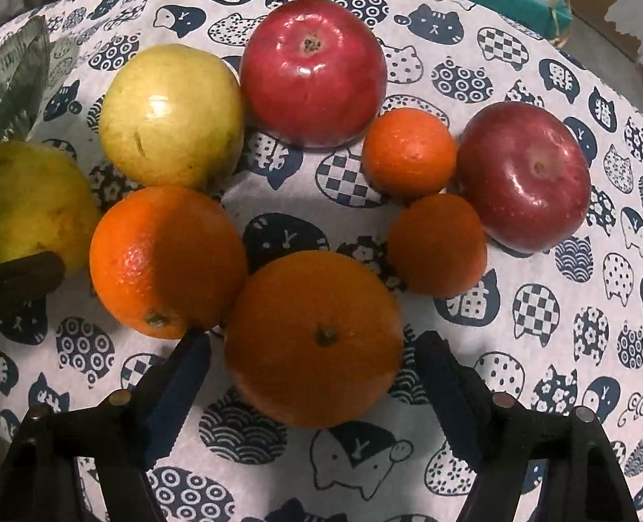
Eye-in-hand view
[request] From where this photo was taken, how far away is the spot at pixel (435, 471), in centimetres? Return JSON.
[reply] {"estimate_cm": 12.0}
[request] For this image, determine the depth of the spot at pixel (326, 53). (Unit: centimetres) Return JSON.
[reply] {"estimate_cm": 10.5}
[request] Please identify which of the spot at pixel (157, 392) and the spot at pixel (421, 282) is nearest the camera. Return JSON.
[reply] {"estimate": "spot at pixel (157, 392)"}
